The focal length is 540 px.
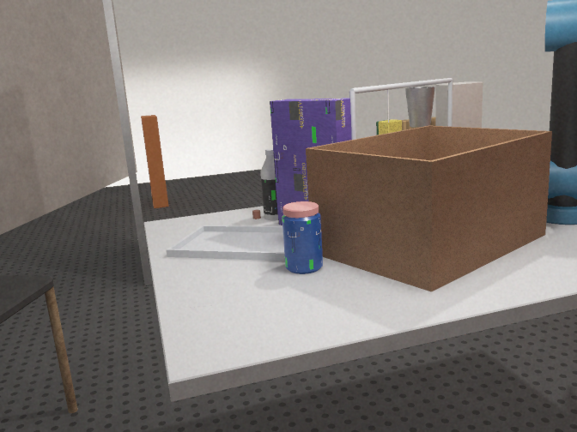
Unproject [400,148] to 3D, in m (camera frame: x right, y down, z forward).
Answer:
(0.259, -0.156, 1.232)

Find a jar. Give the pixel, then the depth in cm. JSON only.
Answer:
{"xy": [302, 237], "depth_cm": 98.1}

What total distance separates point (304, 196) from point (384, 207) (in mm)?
353

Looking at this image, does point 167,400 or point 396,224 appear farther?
point 167,400

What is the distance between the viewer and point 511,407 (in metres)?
1.599

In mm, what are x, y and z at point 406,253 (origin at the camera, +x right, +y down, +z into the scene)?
(202, 64, 913)

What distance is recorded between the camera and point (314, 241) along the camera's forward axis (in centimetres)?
99.1

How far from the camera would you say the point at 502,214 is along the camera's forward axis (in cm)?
99.9

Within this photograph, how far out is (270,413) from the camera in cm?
165.8

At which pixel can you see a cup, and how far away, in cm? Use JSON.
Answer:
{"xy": [420, 105], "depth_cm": 140.0}

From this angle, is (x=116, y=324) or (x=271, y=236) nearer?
(x=271, y=236)

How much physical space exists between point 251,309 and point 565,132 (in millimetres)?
792

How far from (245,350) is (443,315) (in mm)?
302

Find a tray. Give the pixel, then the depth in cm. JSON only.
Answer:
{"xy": [231, 243], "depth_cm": 120.5}

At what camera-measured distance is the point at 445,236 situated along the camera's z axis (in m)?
0.888

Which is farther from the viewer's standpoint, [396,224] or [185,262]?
[185,262]

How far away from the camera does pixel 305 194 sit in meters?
1.254

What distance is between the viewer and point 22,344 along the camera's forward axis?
2.226 m

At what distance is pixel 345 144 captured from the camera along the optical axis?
3.663 ft

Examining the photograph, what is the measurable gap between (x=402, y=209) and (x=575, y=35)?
55.4cm
